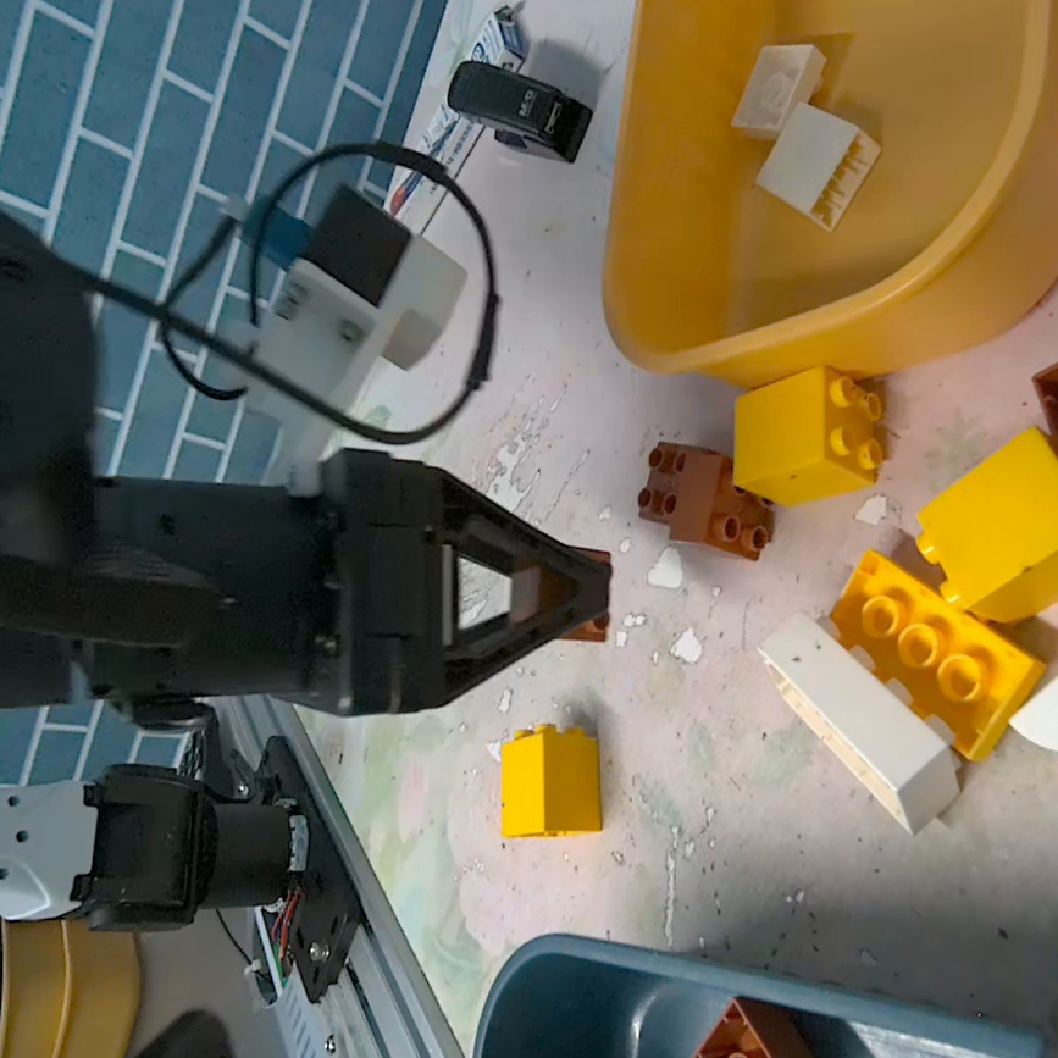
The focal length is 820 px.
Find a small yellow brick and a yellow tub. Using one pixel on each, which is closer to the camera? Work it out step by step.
Small yellow brick: at (555, 758), depth ≈ 35.3 cm
Yellow tub: at (946, 15), depth ≈ 29.8 cm
Comparison: 29.8 < 35.3
Answer: yellow tub
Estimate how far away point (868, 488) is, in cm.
28.8
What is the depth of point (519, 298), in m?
0.495
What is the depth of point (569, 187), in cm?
47.6
